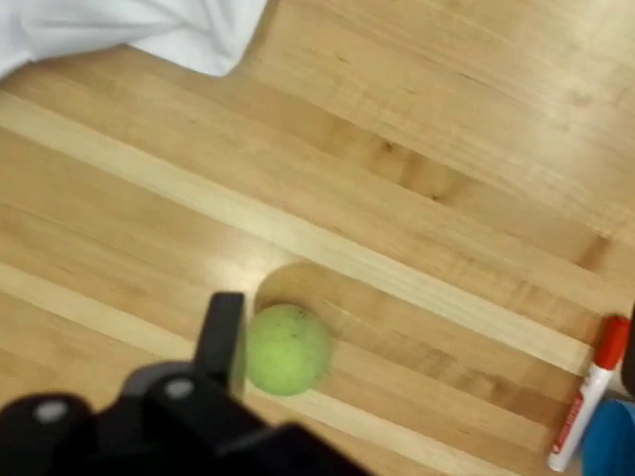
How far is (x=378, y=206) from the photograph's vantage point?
483mm

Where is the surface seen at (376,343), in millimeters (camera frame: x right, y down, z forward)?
(45, 80, 530)

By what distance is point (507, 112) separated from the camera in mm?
450

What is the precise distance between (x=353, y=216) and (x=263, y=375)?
126mm

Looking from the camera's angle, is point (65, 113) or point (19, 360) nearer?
point (65, 113)

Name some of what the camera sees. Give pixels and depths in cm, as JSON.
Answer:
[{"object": "green ball", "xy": [287, 350], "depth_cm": 46.9}, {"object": "marker", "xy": [586, 404], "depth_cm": 52.5}]

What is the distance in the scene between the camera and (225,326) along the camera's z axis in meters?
0.140

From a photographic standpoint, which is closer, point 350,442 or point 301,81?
point 301,81

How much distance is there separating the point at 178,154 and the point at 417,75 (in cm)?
16.9

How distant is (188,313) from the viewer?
0.529 metres

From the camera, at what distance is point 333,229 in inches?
19.42

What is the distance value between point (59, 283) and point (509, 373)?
35.0 centimetres

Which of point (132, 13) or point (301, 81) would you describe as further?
point (301, 81)

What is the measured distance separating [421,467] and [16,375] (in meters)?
0.341

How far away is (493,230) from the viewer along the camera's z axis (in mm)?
485

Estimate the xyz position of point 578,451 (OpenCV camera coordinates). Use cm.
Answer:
(20.8, 17.1, 55.6)

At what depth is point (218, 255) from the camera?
508 millimetres

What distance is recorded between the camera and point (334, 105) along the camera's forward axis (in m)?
0.457
